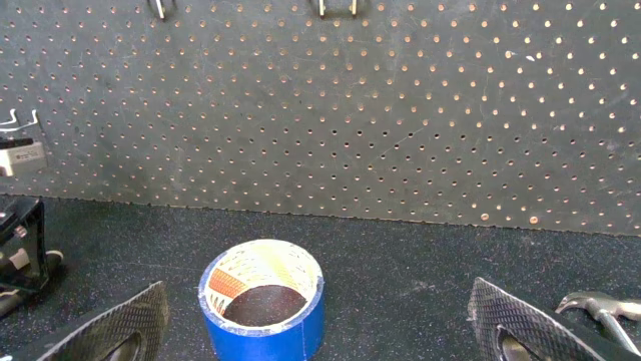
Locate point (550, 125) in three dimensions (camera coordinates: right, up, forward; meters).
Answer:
(0.218, 0.054, 0.306)

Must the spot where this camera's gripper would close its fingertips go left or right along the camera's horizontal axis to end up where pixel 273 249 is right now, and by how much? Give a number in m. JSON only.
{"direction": "left", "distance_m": 0.038}

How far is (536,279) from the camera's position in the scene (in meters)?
0.295

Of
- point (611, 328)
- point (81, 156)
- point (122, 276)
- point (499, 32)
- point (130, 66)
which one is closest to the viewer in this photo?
point (611, 328)

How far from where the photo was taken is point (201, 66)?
325 mm

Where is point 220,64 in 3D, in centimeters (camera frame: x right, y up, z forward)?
(-9.6, 11.7, 32.2)

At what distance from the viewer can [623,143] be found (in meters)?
0.305

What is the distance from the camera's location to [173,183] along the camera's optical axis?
1.289 feet

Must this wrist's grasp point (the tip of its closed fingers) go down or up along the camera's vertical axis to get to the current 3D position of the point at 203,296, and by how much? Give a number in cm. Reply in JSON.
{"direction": "down", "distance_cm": 4.8}

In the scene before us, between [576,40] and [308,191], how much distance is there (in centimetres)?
27.9

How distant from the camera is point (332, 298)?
0.282 m

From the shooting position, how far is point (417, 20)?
28.2 centimetres

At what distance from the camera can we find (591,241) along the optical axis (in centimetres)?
33.7

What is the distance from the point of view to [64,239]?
35.6 cm

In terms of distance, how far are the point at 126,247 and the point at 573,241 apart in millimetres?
467

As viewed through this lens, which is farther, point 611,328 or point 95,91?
point 95,91

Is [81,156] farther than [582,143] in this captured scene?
Yes

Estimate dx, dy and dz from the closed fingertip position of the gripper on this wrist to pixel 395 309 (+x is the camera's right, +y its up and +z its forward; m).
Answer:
(0.063, -0.074, 0.173)

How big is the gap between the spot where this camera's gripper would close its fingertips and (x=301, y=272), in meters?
0.179

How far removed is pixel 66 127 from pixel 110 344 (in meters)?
0.407

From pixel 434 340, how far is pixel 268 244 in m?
0.148

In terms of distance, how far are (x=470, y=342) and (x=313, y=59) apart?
27.1 centimetres

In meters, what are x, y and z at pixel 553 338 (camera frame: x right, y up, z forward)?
(0.048, -0.031, 0.066)

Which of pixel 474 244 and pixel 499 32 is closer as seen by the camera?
pixel 499 32

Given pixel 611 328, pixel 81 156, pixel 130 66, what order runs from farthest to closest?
pixel 81 156 → pixel 130 66 → pixel 611 328

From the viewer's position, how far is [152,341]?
0.293ft

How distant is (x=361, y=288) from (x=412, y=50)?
0.217 metres
